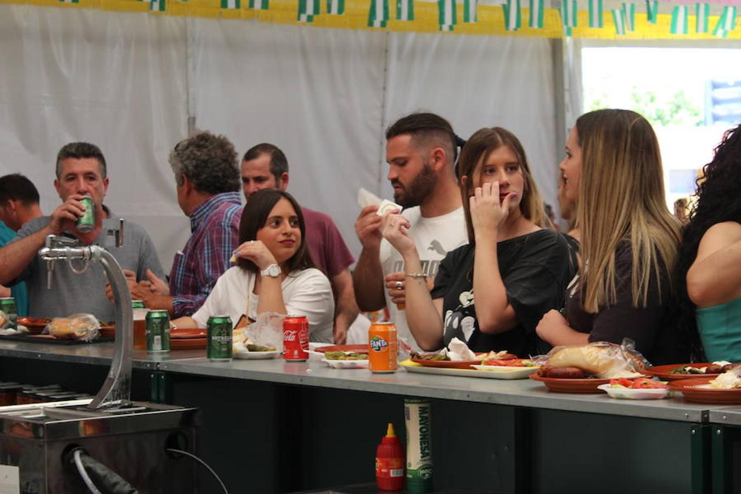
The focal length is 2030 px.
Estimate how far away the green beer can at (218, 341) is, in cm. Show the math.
Edges: (220, 315), (220, 361)
True span ≈ 13.6 cm
Span in the image = 361 - 315 = 46 px
Depth = focal length · true span / span in the image = 2030 · 13.6 / 46 = 600.2 cm
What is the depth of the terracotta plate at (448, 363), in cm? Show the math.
Edges: (408, 359), (480, 362)
True span ≈ 17.9 cm
Span in the image = √((480 - 408)² + (362 - 359)²) = 72 px
Depth = focal length · true span / span in the image = 2030 · 17.9 / 72 = 504.7 cm
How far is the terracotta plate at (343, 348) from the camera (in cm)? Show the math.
Edges: (312, 349), (368, 351)
True span ≈ 16.9 cm
Span in the image = √((368 - 312)² + (351 - 349)²) = 56 px
Depth = focal length · true span / span in the image = 2030 · 16.9 / 56 = 612.6 cm
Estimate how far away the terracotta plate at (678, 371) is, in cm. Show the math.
Edges: (652, 376), (719, 370)
True span ≈ 14.7 cm
Span in the image = √((719 - 652)² + (376 - 370)²) = 67 px
Depth = focal length · true span / span in the image = 2030 · 14.7 / 67 = 445.4 cm
